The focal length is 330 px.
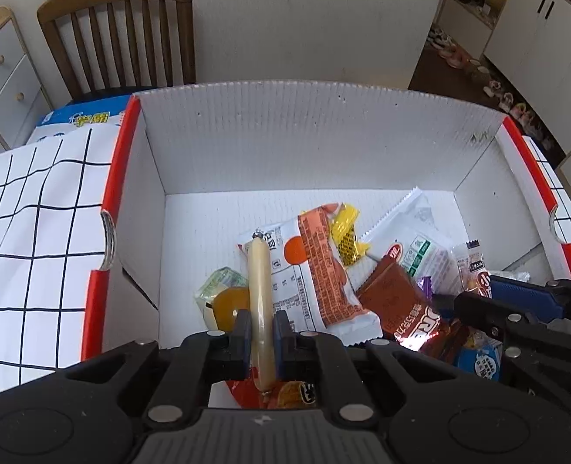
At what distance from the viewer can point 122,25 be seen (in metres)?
0.660

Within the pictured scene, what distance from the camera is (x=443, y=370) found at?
0.242 feet

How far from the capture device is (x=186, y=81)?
0.779 metres

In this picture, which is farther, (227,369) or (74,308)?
(74,308)

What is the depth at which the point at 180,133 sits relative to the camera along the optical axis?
0.200m

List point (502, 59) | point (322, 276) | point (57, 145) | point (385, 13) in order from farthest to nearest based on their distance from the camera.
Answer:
1. point (502, 59)
2. point (385, 13)
3. point (57, 145)
4. point (322, 276)

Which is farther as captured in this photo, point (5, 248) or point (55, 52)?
point (55, 52)

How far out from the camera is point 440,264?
0.203 metres

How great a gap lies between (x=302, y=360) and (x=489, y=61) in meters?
2.583

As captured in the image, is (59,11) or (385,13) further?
(385,13)

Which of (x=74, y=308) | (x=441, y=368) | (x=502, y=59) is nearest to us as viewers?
(x=441, y=368)

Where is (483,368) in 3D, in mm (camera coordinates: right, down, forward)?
(130, 86, 169)

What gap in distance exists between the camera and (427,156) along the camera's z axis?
24.5 centimetres

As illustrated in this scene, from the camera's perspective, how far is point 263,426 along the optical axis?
0.181ft

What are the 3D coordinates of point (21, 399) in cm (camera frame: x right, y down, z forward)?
(-5.8, 3.7, 4.7)

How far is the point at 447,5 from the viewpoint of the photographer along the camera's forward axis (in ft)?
6.339

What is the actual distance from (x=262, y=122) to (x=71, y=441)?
0.197 meters

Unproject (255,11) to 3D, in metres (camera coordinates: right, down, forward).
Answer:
(-0.073, -0.614, 0.753)

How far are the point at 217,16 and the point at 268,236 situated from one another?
82.4cm

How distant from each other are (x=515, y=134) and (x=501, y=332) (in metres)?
0.162

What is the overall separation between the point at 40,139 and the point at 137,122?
74.6 centimetres

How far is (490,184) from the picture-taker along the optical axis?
234mm

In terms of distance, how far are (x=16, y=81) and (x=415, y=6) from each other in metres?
1.186
